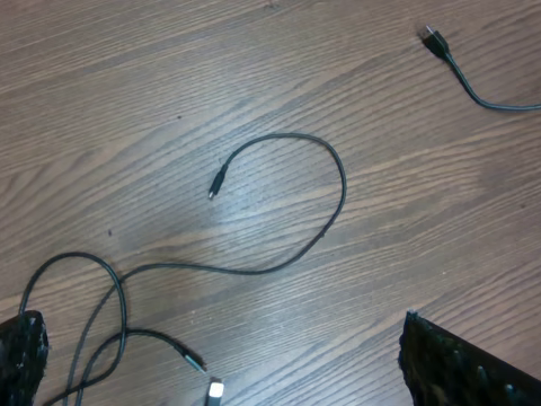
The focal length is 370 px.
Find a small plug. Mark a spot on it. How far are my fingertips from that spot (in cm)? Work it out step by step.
Where the fingertips would meet: pixel (225, 333), depth ≈ 9.5 cm
Small plug: pixel (434, 41), depth ≈ 42.8 cm
Ahead = object depth - fingertip depth = 42.8 - 9.5 = 33.3 cm
Right of the fingertips ≈ 24.3 cm
Down from the fingertips ≈ -22.5 cm
Distance = sqrt(ahead^2 + right^2 + down^2) = sqrt(33.3^2 + 24.3^2 + (-22.5)^2) = 47.0 cm
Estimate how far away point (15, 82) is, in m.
0.40
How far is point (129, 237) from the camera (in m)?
0.40
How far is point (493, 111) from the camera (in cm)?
43.0
